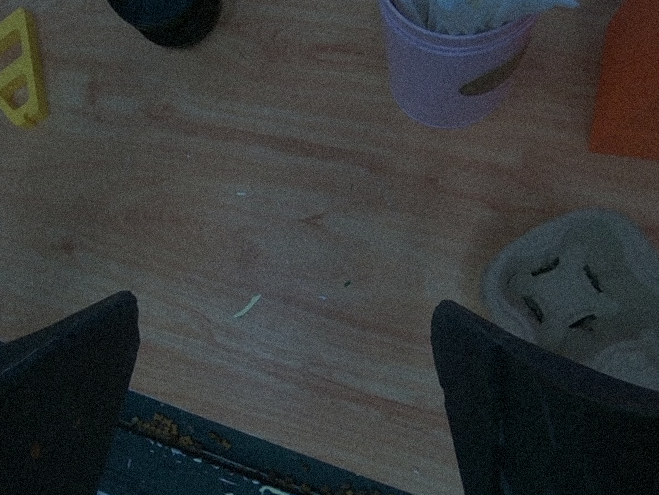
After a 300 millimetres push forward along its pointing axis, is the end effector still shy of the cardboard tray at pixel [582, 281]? no
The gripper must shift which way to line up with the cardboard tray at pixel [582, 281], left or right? right
